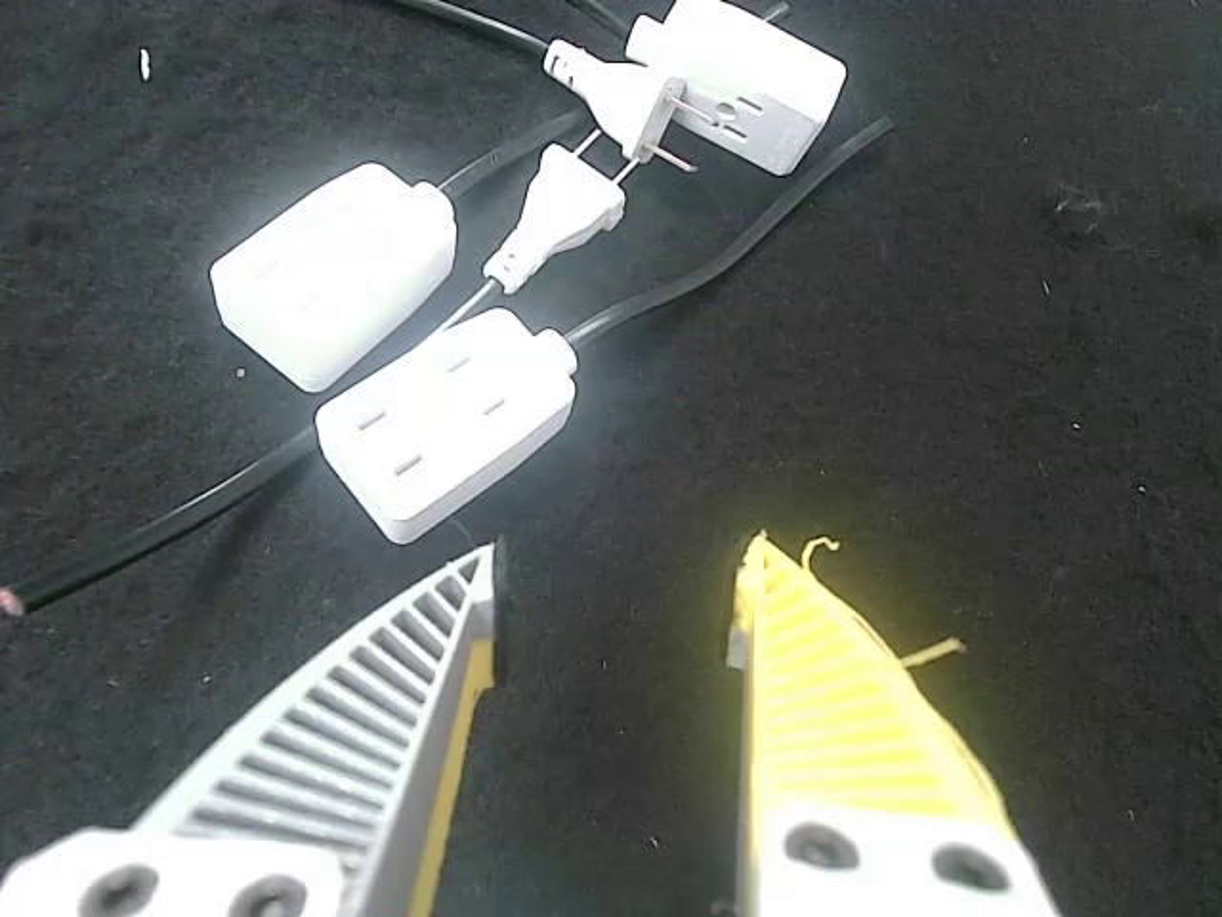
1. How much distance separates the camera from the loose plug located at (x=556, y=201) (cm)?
21.1 centimeters
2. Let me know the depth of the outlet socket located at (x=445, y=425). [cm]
17.5 centimeters
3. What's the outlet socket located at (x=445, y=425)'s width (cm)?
3.2 centimeters
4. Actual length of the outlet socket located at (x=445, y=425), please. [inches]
2.2 inches
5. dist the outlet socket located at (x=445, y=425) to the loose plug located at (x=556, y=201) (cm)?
6.9 centimeters
